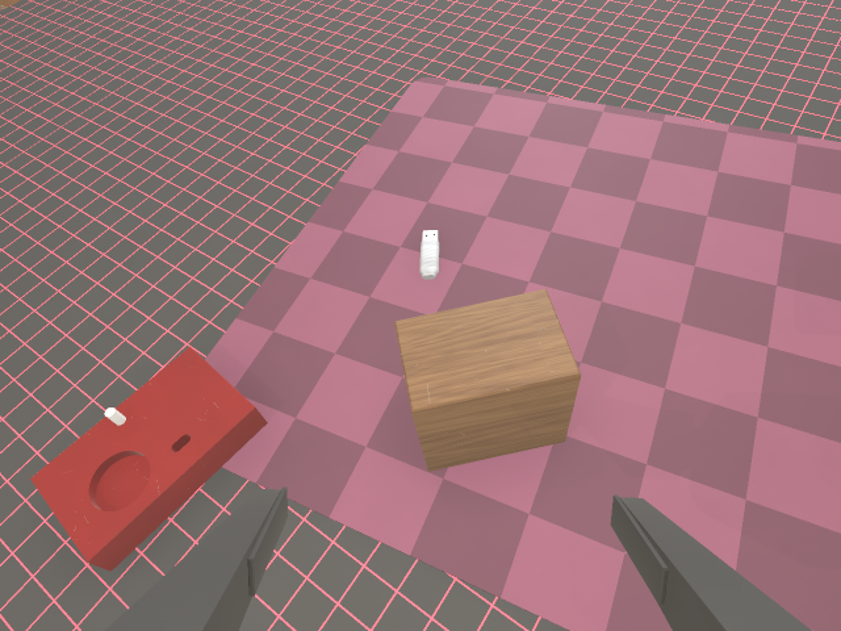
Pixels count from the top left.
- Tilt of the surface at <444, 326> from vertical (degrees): 90°
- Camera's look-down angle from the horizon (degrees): 54°
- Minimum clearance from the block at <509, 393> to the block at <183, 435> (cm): 10 centimetres
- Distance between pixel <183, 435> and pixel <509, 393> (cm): 20 centimetres
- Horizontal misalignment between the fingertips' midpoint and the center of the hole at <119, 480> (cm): 22 centimetres
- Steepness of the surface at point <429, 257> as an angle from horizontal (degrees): 1°
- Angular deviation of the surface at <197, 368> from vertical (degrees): 90°
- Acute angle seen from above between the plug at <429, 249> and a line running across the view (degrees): 88°
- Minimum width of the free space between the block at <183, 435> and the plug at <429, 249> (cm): 15 centimetres
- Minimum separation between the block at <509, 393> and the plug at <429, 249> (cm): 9 centimetres
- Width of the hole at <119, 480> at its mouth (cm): 4 centimetres
